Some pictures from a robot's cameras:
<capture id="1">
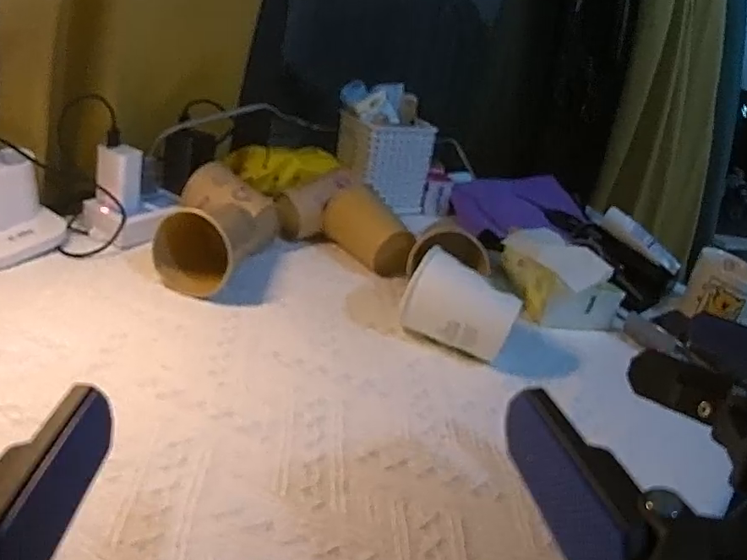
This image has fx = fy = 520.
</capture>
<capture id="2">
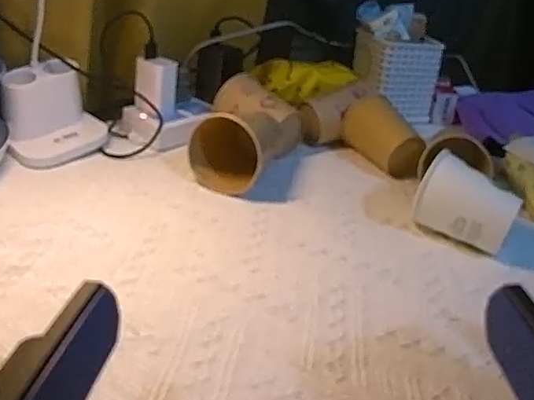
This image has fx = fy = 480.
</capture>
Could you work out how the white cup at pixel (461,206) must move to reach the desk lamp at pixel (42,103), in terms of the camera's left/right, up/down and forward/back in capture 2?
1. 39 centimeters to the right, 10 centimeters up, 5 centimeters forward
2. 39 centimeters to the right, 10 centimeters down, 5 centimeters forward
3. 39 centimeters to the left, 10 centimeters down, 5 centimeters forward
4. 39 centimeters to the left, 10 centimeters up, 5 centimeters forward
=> 4
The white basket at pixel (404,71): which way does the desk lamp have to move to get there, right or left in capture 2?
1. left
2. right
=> 2
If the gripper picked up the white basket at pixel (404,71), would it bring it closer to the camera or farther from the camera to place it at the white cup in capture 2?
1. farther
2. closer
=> 2
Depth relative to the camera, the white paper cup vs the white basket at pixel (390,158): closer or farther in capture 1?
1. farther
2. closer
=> 2
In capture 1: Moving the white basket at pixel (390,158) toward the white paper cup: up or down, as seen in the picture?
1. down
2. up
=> 1
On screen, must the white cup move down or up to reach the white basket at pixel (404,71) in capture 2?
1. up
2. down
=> 1
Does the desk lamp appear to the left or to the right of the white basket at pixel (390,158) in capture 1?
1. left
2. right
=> 1
